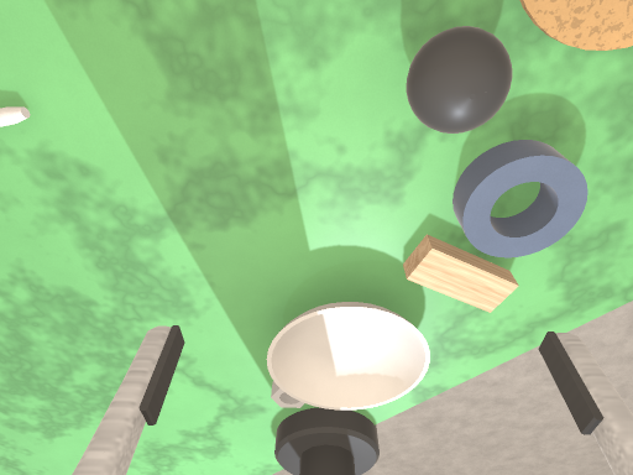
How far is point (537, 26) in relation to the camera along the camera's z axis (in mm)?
164

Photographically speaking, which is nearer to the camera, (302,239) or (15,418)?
(302,239)

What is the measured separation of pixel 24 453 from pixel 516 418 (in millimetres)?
1724

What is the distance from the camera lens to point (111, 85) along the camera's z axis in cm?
18.0

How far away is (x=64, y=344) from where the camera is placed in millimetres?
284

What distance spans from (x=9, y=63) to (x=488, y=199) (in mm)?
228

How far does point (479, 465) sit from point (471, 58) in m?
2.148

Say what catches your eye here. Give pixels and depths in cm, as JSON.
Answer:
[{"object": "block", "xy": [459, 273], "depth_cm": 22.5}, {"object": "ball", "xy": [459, 79], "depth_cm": 14.0}, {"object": "bowl", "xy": [348, 356], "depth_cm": 28.3}]

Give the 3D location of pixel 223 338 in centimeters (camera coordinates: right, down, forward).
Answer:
(-6.6, 7.1, 27.9)

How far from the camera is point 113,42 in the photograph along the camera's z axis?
6.67 inches

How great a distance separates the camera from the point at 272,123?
0.189 meters

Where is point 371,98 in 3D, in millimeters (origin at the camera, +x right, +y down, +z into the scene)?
(25, -64, 182)

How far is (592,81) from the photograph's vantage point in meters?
0.177

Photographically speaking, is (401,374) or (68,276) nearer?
(68,276)

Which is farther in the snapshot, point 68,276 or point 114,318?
point 114,318

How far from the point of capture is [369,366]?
286mm

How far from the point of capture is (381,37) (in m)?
0.167

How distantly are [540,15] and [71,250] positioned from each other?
0.874ft
